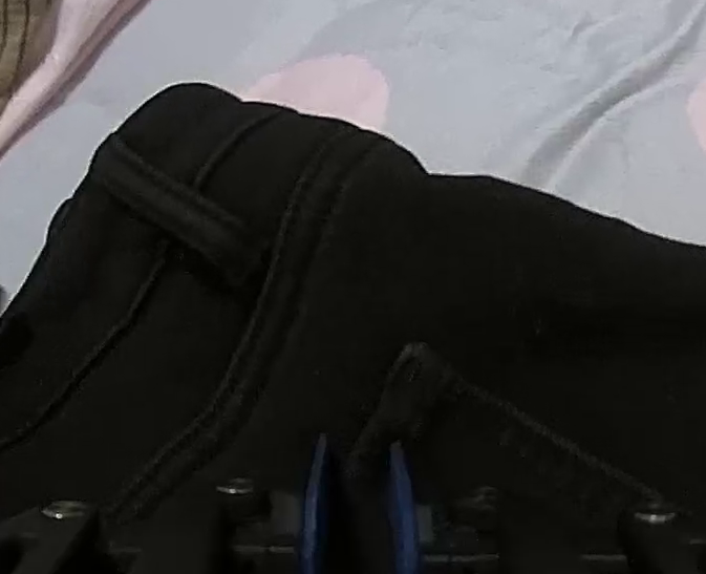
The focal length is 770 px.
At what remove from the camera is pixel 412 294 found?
14.5 cm

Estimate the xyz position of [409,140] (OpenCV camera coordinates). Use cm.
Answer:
(2.0, -5.2, 27.5)

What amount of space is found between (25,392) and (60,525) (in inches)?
3.47

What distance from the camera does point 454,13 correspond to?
0.30m

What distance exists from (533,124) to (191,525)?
8.26 inches

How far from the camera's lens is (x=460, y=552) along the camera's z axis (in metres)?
0.10

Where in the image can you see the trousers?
(484, 277)

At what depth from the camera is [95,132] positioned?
0.33 metres

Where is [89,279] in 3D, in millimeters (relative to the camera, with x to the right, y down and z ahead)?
(-58, -1, 168)

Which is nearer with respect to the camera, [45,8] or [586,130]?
[586,130]

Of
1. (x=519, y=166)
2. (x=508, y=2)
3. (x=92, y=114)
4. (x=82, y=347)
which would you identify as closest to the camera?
(x=82, y=347)

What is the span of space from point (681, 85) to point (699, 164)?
0.119 ft

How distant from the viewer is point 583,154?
25.1 centimetres

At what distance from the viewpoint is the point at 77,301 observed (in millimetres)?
168

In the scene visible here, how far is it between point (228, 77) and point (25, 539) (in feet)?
0.88

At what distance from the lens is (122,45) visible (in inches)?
14.21

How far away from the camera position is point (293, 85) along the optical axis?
30.8 centimetres

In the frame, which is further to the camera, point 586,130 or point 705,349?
point 586,130
